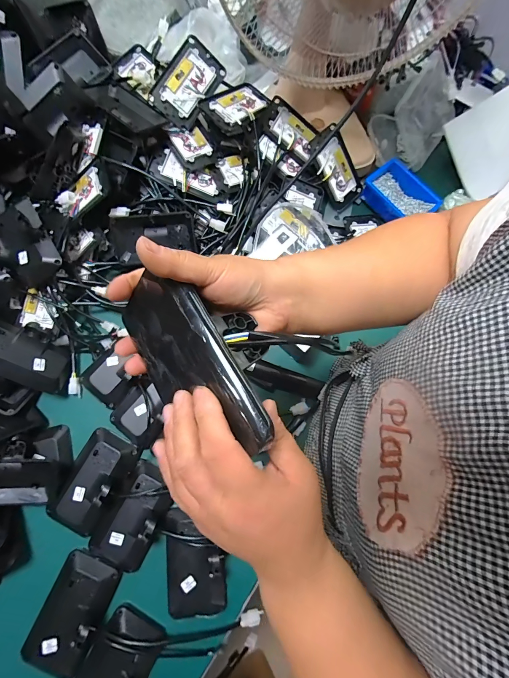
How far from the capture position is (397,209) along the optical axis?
2.221 feet

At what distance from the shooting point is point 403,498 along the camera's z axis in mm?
221

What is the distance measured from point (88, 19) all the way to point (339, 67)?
51.3 centimetres

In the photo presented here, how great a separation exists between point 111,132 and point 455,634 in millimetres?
798

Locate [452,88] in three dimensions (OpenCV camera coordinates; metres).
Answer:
(0.482, -0.610, 0.736)

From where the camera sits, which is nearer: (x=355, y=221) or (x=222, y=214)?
(x=222, y=214)

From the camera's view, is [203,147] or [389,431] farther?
[203,147]

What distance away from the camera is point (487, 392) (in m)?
0.19

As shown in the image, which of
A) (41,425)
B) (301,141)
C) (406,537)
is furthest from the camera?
(301,141)

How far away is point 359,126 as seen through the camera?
68.7 centimetres

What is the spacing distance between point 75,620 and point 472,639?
576 millimetres

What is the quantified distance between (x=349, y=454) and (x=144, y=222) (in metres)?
0.54

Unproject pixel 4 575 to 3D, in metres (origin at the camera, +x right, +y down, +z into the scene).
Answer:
(-0.408, 0.385, 0.493)

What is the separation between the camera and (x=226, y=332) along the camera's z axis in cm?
23.7

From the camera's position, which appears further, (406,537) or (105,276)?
(105,276)

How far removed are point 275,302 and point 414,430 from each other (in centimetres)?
14.4

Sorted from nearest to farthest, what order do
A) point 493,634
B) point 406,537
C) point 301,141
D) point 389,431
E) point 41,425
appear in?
point 493,634, point 406,537, point 389,431, point 41,425, point 301,141

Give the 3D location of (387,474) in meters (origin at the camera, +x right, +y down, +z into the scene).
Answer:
(0.105, 0.107, 0.239)

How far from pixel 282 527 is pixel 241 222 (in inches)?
21.90

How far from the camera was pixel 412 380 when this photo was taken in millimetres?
238

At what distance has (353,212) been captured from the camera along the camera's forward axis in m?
0.69

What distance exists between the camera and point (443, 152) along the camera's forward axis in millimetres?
758

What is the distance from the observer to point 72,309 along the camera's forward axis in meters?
0.57
